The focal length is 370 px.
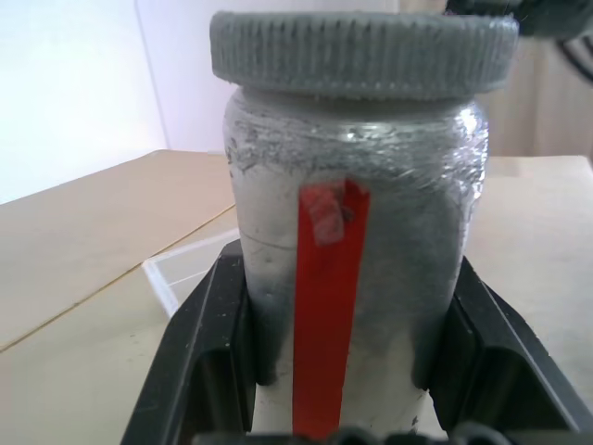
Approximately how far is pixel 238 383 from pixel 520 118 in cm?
96.2

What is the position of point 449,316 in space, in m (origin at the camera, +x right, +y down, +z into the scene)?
(0.028, 0.017, 0.067)

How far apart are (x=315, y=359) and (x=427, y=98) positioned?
4.5cm

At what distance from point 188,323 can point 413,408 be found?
4.9 cm

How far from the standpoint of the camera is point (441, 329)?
0.07 meters

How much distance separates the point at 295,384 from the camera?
0.216 feet

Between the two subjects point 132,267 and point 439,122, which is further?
point 132,267

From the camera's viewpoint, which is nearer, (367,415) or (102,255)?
(367,415)

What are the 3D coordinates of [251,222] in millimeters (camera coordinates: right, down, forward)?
(-8, 0, 61)

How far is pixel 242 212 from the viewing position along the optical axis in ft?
0.20

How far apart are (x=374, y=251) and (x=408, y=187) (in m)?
0.01

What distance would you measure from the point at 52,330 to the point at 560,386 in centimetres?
30.4

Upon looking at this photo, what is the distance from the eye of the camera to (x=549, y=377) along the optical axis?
2.25 inches

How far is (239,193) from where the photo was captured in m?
0.06

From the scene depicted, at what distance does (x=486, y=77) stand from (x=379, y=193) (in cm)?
2.3

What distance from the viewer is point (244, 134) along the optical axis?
0.193ft

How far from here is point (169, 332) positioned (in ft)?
0.20

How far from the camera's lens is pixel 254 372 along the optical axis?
72mm

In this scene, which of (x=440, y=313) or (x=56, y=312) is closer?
(x=440, y=313)

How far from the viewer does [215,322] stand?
0.06 metres

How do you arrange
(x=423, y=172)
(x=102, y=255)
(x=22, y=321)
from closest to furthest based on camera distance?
(x=423, y=172) → (x=22, y=321) → (x=102, y=255)

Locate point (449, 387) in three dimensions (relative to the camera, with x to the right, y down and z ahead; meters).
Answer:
(0.027, 0.030, 0.066)

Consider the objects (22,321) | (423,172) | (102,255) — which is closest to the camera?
(423,172)
